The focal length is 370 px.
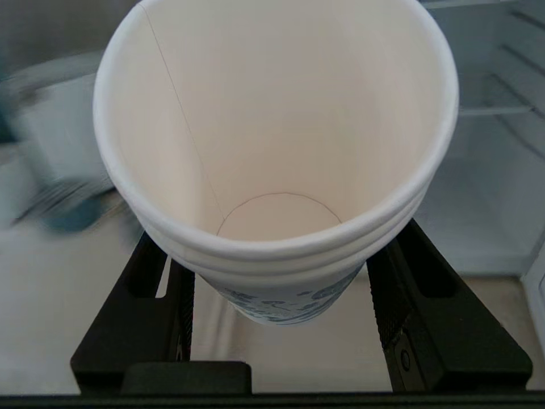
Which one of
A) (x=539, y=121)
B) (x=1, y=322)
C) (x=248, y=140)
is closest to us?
(x=248, y=140)

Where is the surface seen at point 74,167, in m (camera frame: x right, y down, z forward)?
(-0.380, -0.072, 0.680)

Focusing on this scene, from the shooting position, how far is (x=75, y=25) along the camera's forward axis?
0.586 meters

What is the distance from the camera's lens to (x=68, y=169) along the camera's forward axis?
68.4 cm

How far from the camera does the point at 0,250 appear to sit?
2.067 feet

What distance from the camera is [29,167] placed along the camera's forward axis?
72.9 centimetres

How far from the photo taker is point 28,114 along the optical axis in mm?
608

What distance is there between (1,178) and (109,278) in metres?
0.321

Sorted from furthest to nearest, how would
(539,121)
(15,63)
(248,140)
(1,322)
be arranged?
1. (15,63)
2. (1,322)
3. (539,121)
4. (248,140)

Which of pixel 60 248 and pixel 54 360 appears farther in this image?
pixel 60 248

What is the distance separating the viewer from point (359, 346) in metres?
0.445

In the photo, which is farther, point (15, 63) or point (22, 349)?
point (15, 63)

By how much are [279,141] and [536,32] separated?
1.428 ft

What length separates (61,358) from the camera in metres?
0.456

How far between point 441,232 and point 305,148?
1.401ft

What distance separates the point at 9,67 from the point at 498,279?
0.814 m

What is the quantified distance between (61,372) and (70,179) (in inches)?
14.91

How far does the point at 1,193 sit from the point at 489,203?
81.7cm

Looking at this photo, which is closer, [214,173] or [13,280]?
[214,173]

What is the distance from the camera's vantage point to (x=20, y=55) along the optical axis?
0.587m

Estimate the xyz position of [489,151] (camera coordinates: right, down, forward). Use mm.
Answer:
(301, -74, 537)

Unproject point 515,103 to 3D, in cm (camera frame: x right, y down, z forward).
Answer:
(29.1, -12.2, 46.5)

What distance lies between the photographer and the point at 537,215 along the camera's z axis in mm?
437
